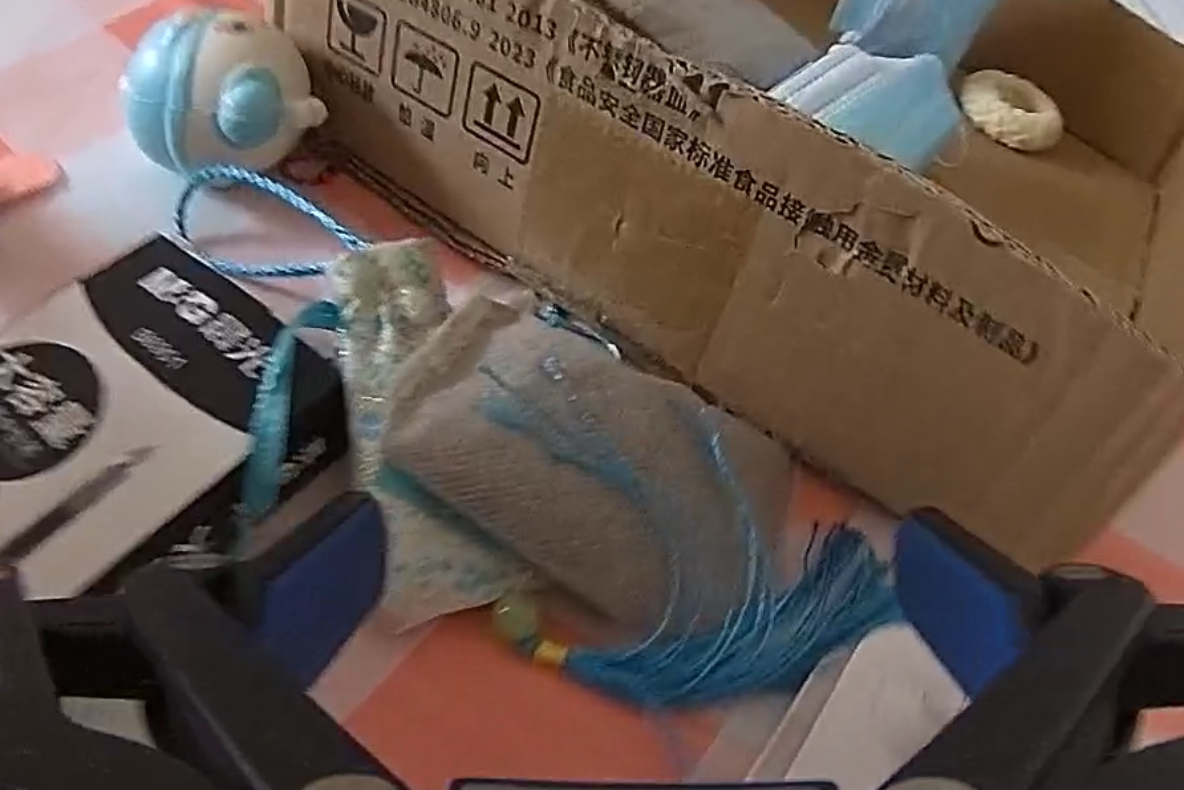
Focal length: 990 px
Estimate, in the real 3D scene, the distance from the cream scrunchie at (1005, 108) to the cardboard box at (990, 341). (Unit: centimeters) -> About 19.8 centimeters.
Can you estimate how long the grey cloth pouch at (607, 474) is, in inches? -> About 3.1 inches.
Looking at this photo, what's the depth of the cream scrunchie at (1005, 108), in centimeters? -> About 35.3 centimeters.
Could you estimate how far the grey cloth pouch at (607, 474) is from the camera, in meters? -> About 0.185 meters.
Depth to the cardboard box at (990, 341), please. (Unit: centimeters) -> About 18.5 centimeters.
